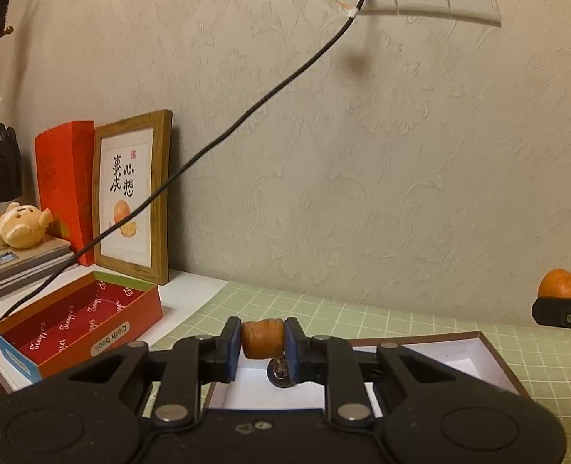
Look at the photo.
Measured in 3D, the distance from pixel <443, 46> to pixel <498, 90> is 4.2 inches.
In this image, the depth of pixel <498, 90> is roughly 13.9 inches.
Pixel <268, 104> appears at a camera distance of 19.7 inches.
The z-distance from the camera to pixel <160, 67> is 21.9 inches.
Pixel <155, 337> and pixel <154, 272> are 7.9 inches apart.
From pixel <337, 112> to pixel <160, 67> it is 15.5 inches.
